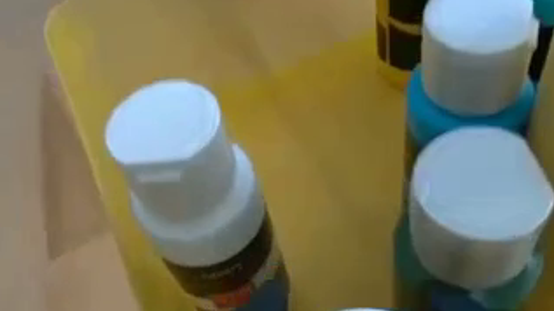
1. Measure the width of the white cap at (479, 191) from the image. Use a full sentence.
The real width of the white cap at (479, 191) is roughly 2.6 cm.
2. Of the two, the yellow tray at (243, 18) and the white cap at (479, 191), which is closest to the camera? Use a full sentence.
From the camera's viewpoint, the closer of the yellow tray at (243, 18) and the white cap at (479, 191) is the white cap.
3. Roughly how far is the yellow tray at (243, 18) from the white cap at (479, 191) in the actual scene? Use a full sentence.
The white cap at (479, 191) lies at a distance from the yellow tray at (243, 18) of about 17.6 cm.
